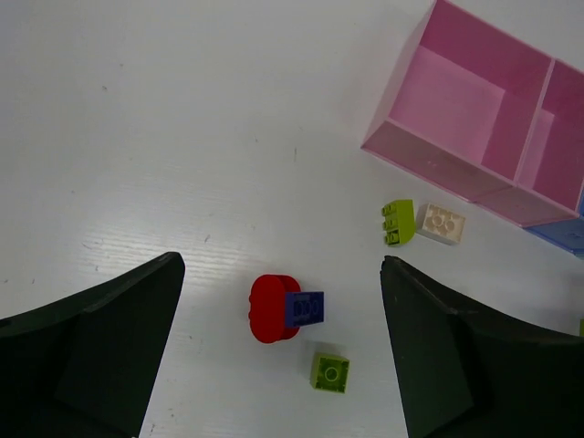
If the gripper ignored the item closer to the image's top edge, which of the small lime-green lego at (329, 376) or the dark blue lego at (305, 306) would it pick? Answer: the small lime-green lego
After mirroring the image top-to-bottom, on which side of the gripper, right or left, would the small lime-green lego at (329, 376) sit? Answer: right
